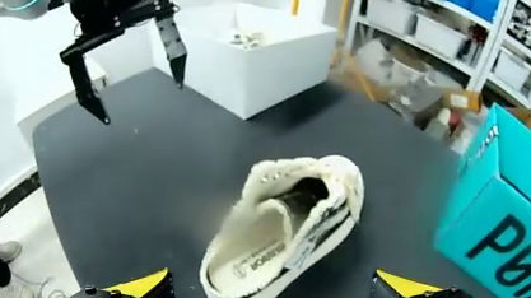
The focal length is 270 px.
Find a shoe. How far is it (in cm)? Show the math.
Pixel: (284, 231)
Edges: (243, 185), (311, 266)
Size in the image = sqrt((311 - 243)**2 + (266 - 185)**2) = 106 px
True size ~ 11.5 cm
Depth = focal length * true size / size in the image = 270 * 11.5 / 106 = 29.3 cm
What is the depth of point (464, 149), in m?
1.446
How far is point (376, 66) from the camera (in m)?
2.253
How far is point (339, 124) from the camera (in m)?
0.520
